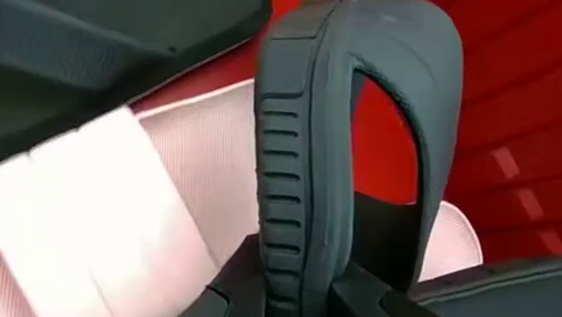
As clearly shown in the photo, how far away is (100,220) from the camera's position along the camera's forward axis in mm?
165

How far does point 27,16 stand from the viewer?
17.0 cm

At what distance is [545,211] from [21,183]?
307mm

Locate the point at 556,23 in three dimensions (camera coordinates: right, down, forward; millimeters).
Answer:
(146, -72, 239)

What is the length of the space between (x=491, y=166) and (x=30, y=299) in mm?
289

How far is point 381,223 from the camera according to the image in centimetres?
15.4

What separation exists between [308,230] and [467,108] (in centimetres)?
24.9

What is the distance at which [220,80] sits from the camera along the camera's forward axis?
0.874ft

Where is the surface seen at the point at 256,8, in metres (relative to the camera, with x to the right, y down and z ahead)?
(-0.017, -0.098, 0.276)

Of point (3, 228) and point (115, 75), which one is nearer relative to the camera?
point (3, 228)

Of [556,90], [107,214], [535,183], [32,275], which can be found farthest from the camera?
[535,183]

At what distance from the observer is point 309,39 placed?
0.089m

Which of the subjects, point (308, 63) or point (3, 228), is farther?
point (3, 228)

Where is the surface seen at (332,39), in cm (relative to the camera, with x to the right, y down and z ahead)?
(1.0, -2.5, 8.9)

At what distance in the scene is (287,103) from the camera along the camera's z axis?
3.33 inches

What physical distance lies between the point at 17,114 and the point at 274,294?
16.7 centimetres

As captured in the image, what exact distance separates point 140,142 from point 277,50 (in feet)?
0.378

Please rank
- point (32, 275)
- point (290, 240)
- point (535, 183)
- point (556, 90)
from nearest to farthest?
point (290, 240) < point (32, 275) < point (556, 90) < point (535, 183)

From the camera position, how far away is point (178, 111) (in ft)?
0.777

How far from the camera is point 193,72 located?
257 mm

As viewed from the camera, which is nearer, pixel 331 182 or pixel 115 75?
pixel 331 182

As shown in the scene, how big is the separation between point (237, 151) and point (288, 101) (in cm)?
16.8

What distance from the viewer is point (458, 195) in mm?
328
